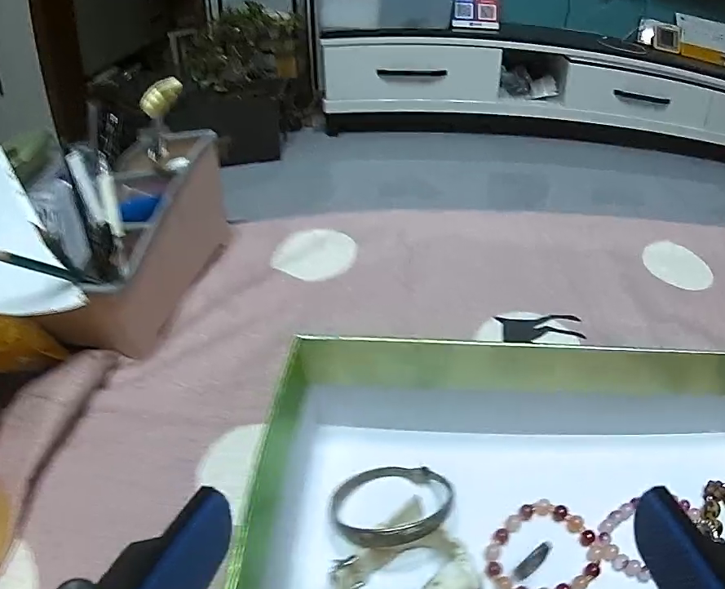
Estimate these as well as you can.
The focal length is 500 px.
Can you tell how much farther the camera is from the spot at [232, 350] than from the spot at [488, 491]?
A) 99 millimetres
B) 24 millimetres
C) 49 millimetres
A
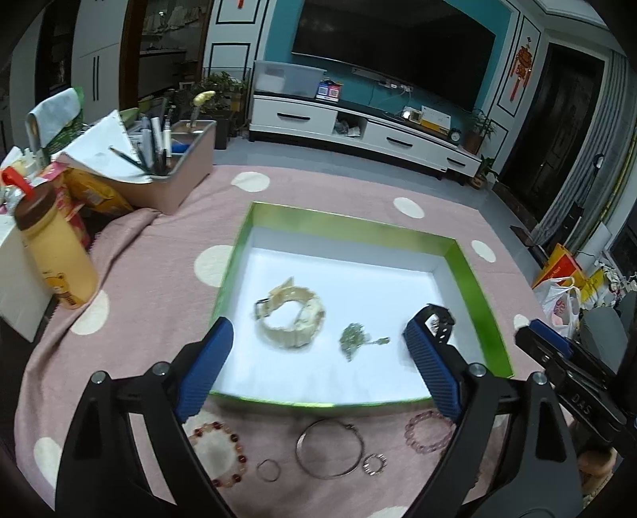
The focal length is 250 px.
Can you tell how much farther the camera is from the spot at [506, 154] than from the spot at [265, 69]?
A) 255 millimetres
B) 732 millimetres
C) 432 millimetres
B
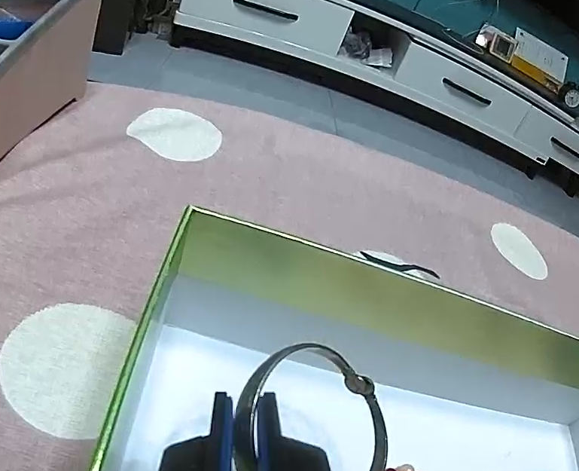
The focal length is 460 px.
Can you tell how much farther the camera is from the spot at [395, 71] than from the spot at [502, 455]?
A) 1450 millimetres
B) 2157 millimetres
A
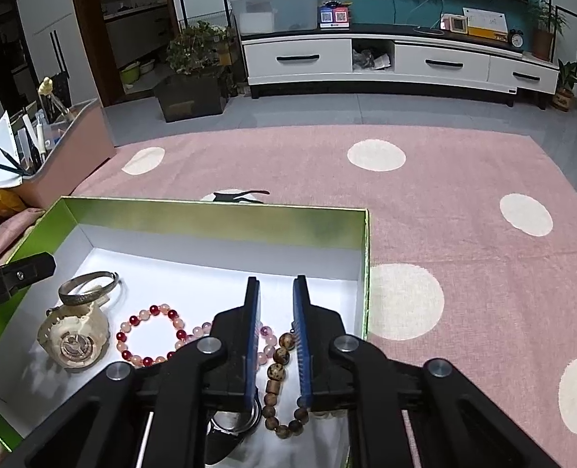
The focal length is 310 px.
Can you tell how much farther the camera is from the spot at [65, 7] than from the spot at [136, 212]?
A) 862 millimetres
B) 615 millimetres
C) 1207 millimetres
C
